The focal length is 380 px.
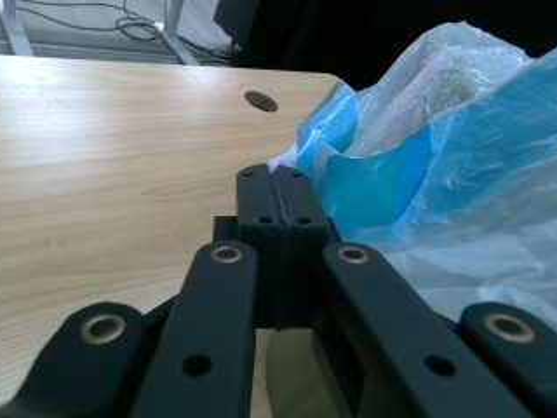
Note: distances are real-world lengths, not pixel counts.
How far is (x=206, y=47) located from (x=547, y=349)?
229.5cm

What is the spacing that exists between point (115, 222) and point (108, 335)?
0.763ft

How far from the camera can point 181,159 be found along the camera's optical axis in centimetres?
35.3

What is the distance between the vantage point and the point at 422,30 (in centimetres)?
136.4

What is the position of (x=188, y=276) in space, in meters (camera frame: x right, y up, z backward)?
(-0.017, -0.013, -0.070)

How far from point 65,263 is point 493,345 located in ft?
0.789

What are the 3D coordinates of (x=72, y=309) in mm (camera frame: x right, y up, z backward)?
(-122, -59, -213)

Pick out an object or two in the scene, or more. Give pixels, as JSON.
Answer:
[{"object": "bag", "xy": [484, 175]}]

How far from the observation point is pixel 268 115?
1.601 feet

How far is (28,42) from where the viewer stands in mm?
1436

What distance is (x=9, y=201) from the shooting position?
0.243 metres

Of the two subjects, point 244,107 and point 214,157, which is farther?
point 244,107

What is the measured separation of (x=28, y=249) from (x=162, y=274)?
0.086 m

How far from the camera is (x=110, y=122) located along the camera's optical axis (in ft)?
1.135

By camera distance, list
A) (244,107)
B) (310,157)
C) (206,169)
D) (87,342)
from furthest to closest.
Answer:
(244,107), (206,169), (310,157), (87,342)

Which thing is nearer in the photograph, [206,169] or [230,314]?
[230,314]

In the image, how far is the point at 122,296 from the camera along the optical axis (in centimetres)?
23.2

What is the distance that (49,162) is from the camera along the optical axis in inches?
11.08
